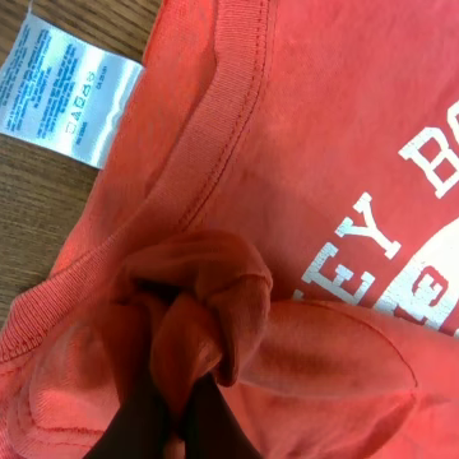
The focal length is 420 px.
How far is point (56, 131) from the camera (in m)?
0.13
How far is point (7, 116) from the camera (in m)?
0.12
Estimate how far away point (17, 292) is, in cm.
13.9
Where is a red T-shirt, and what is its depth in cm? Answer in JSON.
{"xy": [352, 129], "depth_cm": 16.6}
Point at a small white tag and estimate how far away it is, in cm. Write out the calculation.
Pixel: (64, 84)
Endpoints: (1, 68), (119, 117)
Size in the image = √((119 - 1)² + (117 - 68)²) = 128 px
Physical size ≈ 3.6 cm
Distance = focal length × physical size / size in the image = 420 × 3.6 / 128 = 11.8 cm
